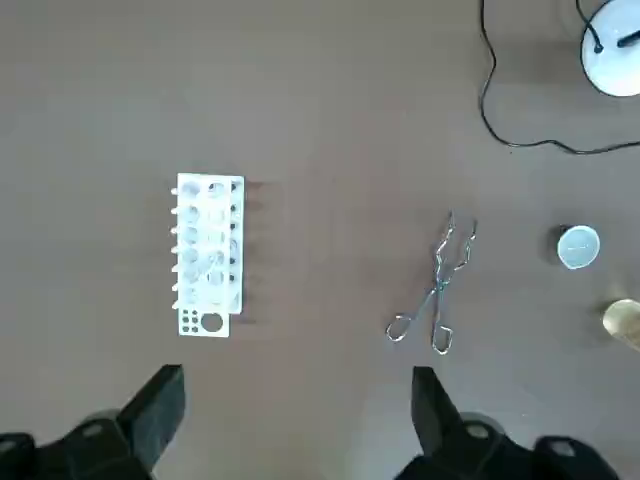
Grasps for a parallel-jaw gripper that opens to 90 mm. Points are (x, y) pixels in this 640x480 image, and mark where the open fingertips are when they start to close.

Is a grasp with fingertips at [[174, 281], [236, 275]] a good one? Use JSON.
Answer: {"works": true}

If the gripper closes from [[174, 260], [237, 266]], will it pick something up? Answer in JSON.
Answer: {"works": true}

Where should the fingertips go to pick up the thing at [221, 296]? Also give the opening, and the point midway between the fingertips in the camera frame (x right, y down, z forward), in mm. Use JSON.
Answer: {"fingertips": [[175, 257], [237, 252]], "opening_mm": 89, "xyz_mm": [-162, 13, 548]}

